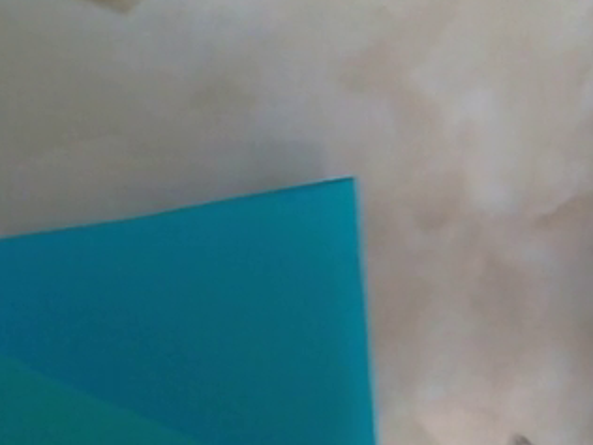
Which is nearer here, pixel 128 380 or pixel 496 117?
pixel 128 380

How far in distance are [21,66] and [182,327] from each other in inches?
1.30

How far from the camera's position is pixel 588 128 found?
136mm

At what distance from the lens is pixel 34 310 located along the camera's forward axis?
7.9cm

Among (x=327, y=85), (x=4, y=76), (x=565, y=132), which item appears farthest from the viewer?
(x=565, y=132)

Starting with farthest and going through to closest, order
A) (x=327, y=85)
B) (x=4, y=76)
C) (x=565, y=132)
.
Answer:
1. (x=565, y=132)
2. (x=327, y=85)
3. (x=4, y=76)

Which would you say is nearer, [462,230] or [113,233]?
[113,233]

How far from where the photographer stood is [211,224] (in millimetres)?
91

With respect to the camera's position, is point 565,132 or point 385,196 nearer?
point 385,196

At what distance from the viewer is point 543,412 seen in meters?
0.139

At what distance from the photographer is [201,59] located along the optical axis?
3.57 inches

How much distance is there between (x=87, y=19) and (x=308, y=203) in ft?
0.114

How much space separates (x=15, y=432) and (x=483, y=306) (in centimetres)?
7.8

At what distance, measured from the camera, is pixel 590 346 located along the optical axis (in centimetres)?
14.6

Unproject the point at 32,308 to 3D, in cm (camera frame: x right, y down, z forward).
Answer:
(-2.8, 0.9, 7.9)

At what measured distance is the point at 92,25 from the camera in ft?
0.273

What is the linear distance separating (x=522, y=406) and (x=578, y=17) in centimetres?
7.1

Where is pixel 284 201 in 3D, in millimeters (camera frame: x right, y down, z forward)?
(-1, -2, 98)

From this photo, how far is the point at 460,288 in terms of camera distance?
0.398 ft

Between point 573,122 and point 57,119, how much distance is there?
0.092 metres

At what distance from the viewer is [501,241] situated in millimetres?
126

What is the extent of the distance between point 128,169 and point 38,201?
0.011 m

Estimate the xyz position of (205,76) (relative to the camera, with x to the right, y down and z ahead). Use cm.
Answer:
(-1.1, -1.7, 9.1)
